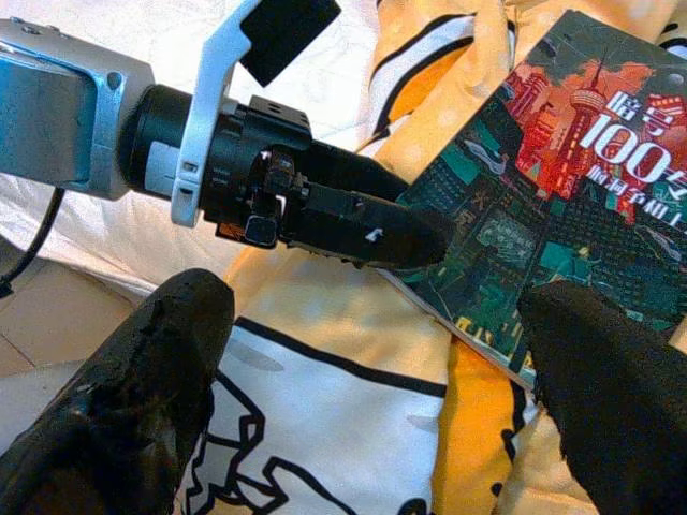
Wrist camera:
What's the depth of the surface at (341, 186) in this frame?
Answer: about 21.7 cm
Give me the range from the camera to the surface at (277, 17).
Answer: about 14.9 cm
How far off is the surface at (551, 494) from the surface at (277, 17)?
Answer: about 23.6 cm
